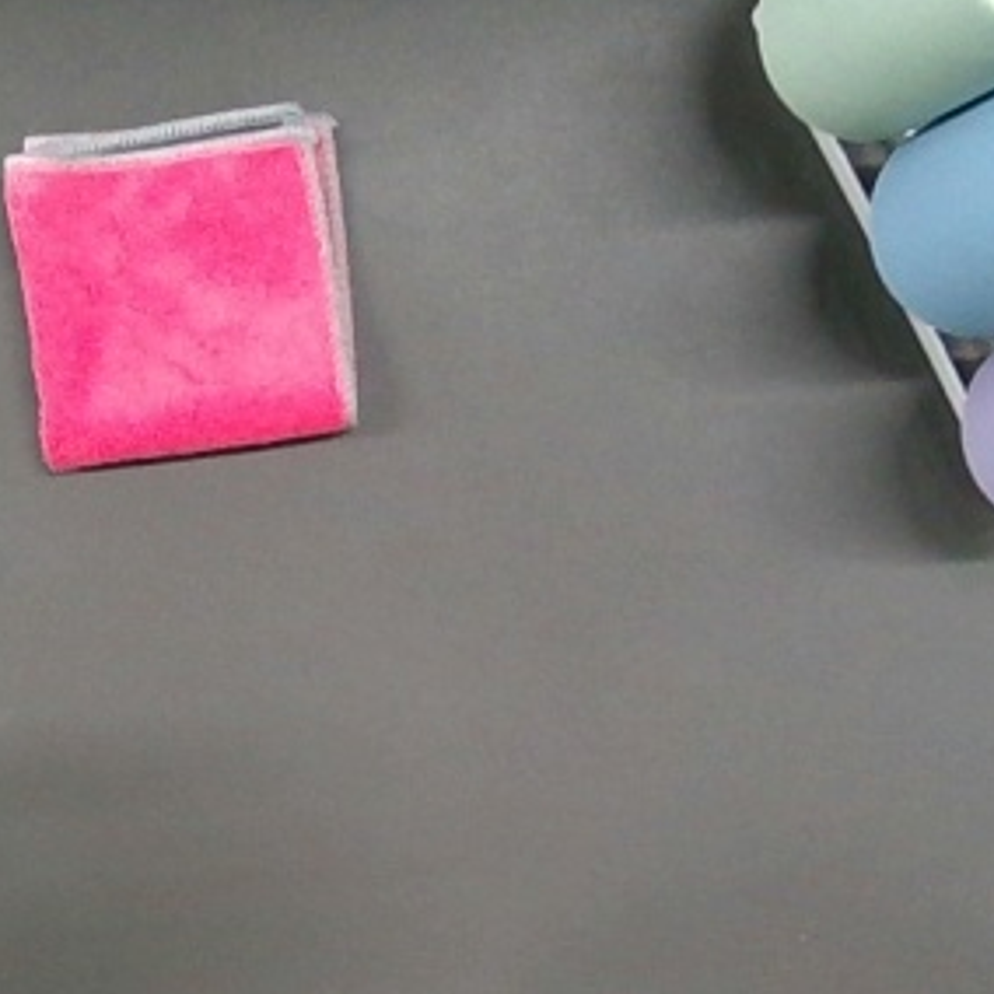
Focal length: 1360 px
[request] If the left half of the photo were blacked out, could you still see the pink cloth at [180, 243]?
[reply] No.
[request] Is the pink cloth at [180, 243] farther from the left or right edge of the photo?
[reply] Right.
